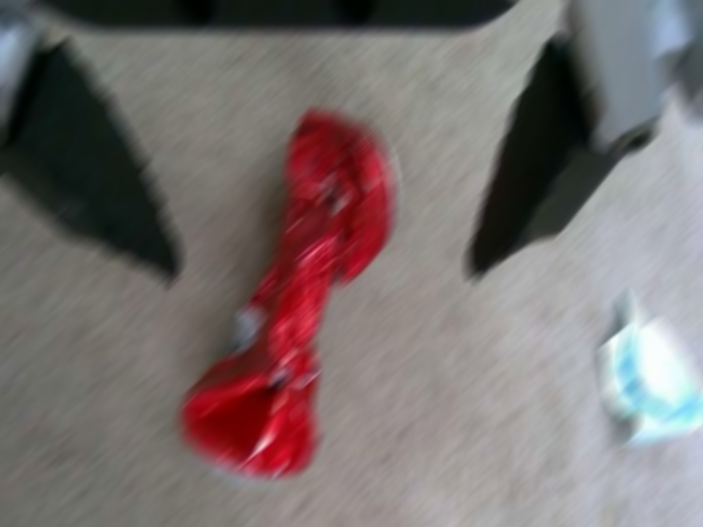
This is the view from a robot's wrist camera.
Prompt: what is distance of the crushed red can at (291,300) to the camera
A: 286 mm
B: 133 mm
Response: B: 133 mm

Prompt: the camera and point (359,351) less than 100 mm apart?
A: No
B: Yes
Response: A: No

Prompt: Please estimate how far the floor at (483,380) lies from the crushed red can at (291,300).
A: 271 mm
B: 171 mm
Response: B: 171 mm

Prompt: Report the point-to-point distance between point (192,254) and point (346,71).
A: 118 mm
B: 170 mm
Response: A: 118 mm

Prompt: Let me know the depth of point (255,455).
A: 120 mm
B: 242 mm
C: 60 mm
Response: A: 120 mm

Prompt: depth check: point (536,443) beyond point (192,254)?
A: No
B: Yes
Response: B: Yes

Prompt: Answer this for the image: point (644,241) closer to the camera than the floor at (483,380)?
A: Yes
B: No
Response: B: No

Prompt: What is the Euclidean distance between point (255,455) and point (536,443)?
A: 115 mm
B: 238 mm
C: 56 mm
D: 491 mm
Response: B: 238 mm

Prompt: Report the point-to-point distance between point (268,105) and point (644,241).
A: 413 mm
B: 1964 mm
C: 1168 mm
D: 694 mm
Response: A: 413 mm

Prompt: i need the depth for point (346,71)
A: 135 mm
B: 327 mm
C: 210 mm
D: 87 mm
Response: C: 210 mm

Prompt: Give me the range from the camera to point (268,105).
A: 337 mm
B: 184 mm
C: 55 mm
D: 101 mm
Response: B: 184 mm

